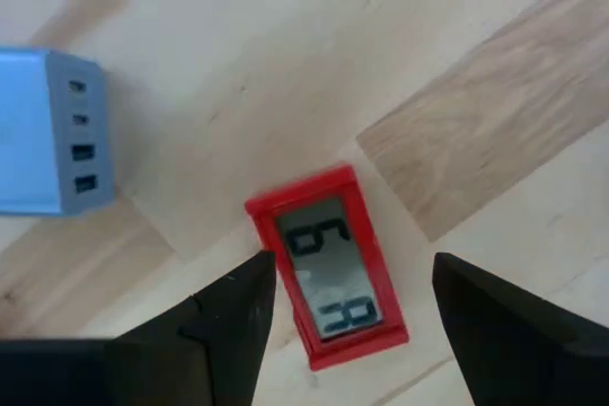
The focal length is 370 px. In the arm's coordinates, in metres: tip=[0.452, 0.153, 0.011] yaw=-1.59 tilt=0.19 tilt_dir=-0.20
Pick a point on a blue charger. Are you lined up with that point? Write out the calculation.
Blue charger: at (21, 133)
Spot straight below the gripper: (353, 260)
Offset right in the picture ≈ -0.087 m
Offset up in the picture ≈ 0.038 m
Picture right, in the arm's axes = (cos(yaw), sin(yaw)) = (cos(-1.59), sin(-1.59)) = (-0.019, -1.000)
Picture up, in the arm's axes = (-sin(yaw), cos(yaw)) = (1.000, -0.019)
Move = offset right × picture right + offset up × picture up = -0.087 × (-0.019, -1.000) + 0.038 × (1.000, -0.019) = (0.040, 0.086) m
Goal = tip + move = (0.452, 0.153) + (0.040, 0.086) = (0.492, 0.239) m
Length of the move = √(0.040² + 0.086²) = 0.095 m
Lined up (within 0.02 m)? 0.095 ≥ 0.02, so no
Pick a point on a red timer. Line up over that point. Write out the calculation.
Red timer: at (332, 274)
Spot straight below the gripper: (353, 260)
Offset right in the picture ≈ -0.007 m
Offset up in the picture ≈ -0.005 m
Picture right, in the arm's axes = (cos(yaw), sin(yaw)) = (cos(-1.59), sin(-1.59)) = (-0.019, -1.000)
Picture up, in the arm's axes = (-sin(yaw), cos(yaw)) = (1.000, -0.019)
Move = offset right × picture right + offset up × picture up = -0.007 × (-0.019, -1.000) + (-0.005) × (1.000, -0.019) = (-0.005, 0.007) m
Goal = tip + move = (0.452, 0.153) + (-0.005, 0.007) = (0.447, 0.160) m
Length of the move = √((-0.005)² + 0.007²) = 0.009 m
Lined up to begin with (within 0.02 m)? 0.009 < 0.02, so yes
